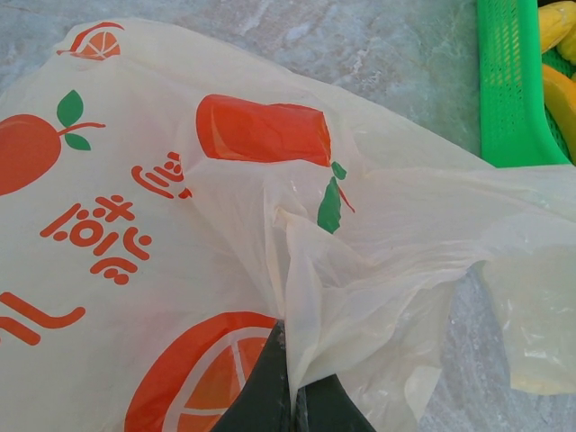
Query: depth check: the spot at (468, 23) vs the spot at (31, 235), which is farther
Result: The spot at (468, 23).
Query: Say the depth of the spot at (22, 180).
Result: 9.5 inches.
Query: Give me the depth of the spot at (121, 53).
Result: 10.4 inches.
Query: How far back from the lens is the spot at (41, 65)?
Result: 11.2 inches.
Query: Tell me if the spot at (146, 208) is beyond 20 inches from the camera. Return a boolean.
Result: False
